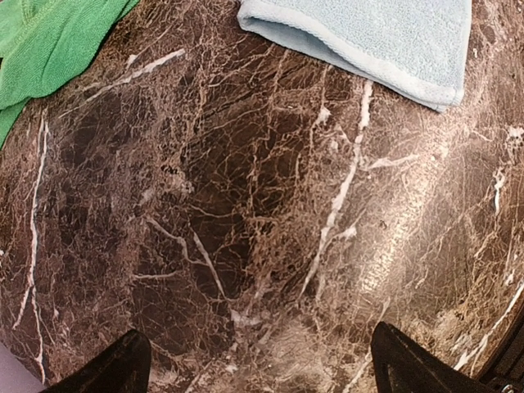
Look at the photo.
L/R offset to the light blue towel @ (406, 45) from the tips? 0.090 m right
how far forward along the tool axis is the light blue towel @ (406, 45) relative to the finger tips 0.102 m
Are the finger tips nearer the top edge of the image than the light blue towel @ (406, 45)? no
